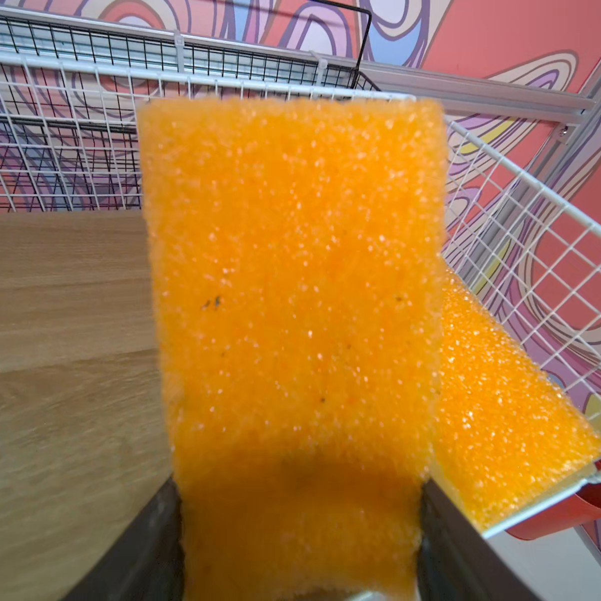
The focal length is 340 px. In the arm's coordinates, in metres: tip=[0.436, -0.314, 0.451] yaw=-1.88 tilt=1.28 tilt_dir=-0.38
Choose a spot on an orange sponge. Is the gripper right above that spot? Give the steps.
Orange sponge: at (294, 195)
Where the gripper would land: (281, 515)
Gap right in the picture ≈ -0.015 m (measured parallel to the ground, though from here the point appears right of the landing spot)
Gap up in the picture ≈ 0.028 m
Picture right, in the arm's axes = (cos(yaw), sin(yaw)) = (cos(-1.88), sin(-1.88)) = (-0.304, -0.953)
Picture up, in the arm's axes = (-sin(yaw), cos(yaw)) = (0.953, -0.304)
Move = gap right × picture right + gap up × picture up = -0.015 × (-0.304, -0.953) + 0.028 × (0.953, -0.304) = (0.031, 0.006) m
Target = tip + move = (0.436, -0.314) + (0.031, 0.006) = (0.467, -0.308) m
Length of the move = √(0.031² + 0.006²) = 0.032 m
Lined up (within 0.02 m)? 0.032 ≥ 0.02, so no
